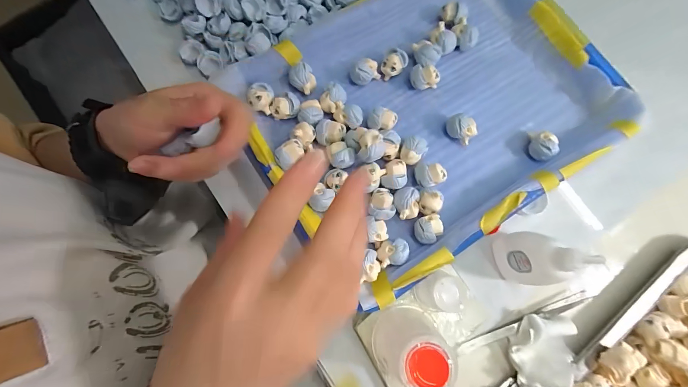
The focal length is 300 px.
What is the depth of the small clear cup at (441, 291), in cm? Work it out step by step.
Edge pixels: (412, 292), (464, 292)
Actual size ≈ 4.2 cm
Size in the image = 464 - 412 = 52 px
Depth = focal length · actual size / size in the image = 300 · 4.2 / 52 = 24.2 cm
